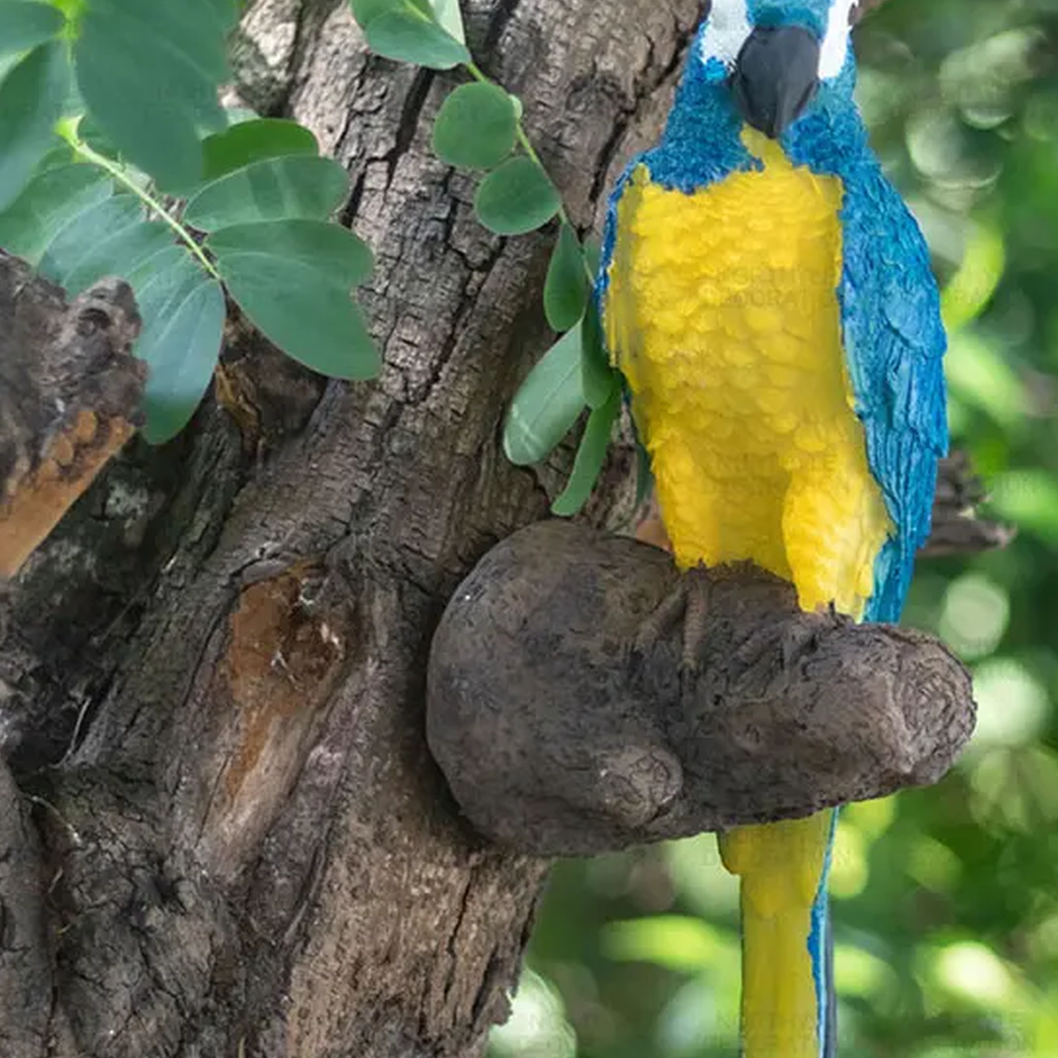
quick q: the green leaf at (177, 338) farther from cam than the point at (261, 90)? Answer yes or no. No
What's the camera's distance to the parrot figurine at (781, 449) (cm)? Approx. 68.2 cm
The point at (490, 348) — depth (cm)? Approx. 70.8 cm
